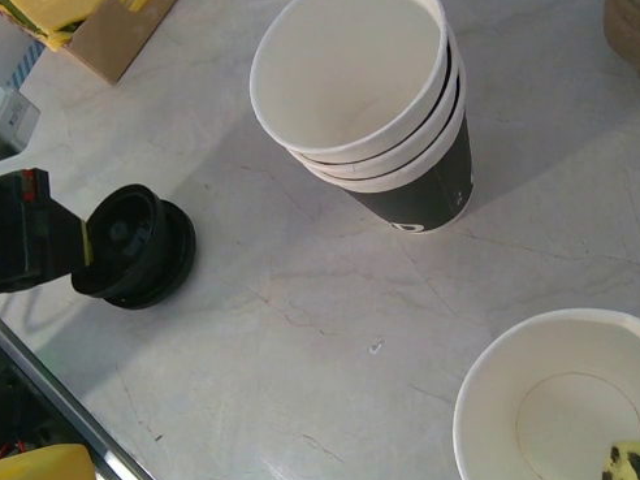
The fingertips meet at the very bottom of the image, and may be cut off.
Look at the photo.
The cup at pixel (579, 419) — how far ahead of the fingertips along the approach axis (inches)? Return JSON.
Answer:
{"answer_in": 5.5}
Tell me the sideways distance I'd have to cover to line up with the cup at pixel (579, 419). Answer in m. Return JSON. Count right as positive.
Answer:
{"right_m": 0.125}
